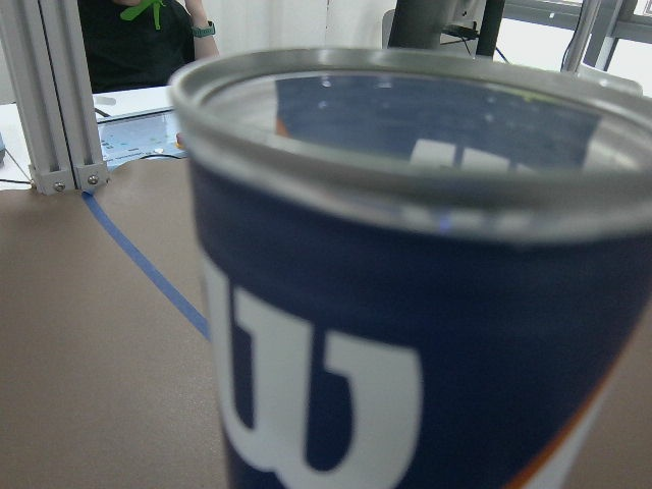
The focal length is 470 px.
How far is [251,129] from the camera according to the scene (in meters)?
0.162

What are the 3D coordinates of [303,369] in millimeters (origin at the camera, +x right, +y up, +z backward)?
(-7, -37, -144)

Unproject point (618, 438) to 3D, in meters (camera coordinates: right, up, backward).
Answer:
(0.178, -0.117, -0.286)

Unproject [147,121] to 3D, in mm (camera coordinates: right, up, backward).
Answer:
(-346, 242, -915)

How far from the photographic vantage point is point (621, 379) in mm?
329

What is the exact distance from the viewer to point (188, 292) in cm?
36.9

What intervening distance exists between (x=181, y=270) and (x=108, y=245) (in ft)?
0.254

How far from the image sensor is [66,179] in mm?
474

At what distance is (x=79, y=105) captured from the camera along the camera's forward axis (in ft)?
1.485

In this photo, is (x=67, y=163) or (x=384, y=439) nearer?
(x=384, y=439)

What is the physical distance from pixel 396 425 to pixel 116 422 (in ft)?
0.638

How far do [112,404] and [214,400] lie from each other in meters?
0.058

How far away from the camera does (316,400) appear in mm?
143

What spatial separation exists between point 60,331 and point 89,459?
0.357ft

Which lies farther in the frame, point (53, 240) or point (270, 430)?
point (53, 240)

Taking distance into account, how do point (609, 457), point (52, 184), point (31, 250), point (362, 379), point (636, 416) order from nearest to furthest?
1. point (362, 379)
2. point (609, 457)
3. point (636, 416)
4. point (31, 250)
5. point (52, 184)

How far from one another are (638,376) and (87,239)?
17.76 inches

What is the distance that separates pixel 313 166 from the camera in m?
0.150

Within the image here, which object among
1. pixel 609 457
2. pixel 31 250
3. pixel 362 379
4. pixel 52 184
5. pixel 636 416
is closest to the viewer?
pixel 362 379

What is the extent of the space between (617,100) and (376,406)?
0.648 ft

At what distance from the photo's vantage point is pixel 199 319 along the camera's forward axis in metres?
0.345

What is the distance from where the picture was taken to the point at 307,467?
14.7 centimetres
